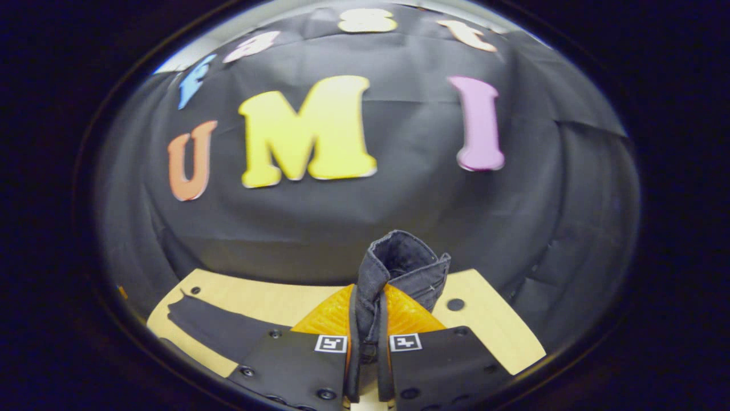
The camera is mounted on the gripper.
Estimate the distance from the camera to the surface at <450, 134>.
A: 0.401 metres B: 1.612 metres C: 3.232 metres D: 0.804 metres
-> A
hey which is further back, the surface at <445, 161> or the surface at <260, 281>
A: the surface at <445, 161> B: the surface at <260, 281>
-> B
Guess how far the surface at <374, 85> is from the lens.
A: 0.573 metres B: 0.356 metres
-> B
